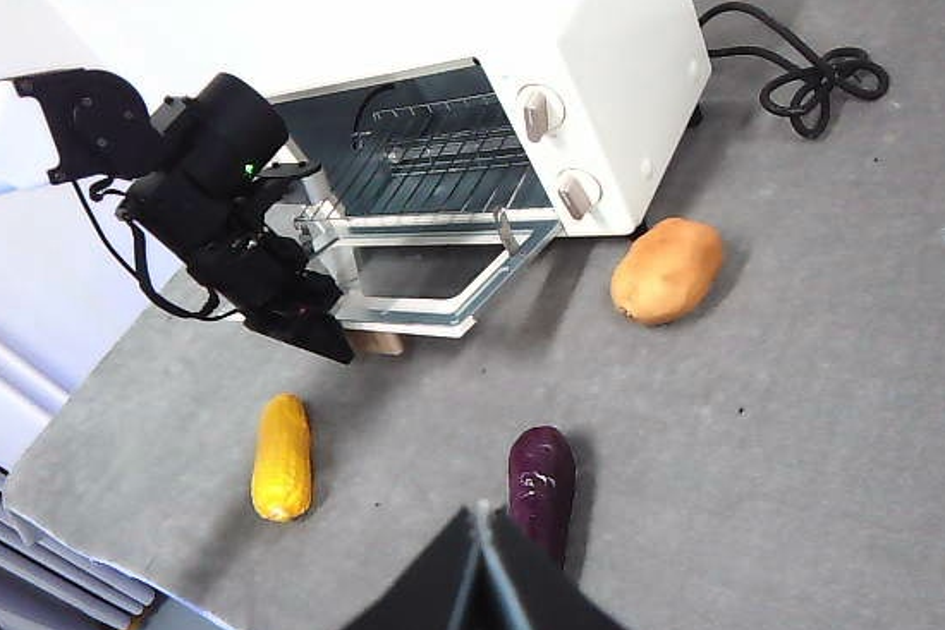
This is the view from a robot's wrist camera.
For the potato at 667,270, the width is 62 mm.
The true width of the yellow corn cob at 280,479 is 44 mm.
Between the potato at 667,270 and the eggplant at 540,455, the distance is 158 mm.
The camera is separated from the eggplant at 540,455 by 500 mm.
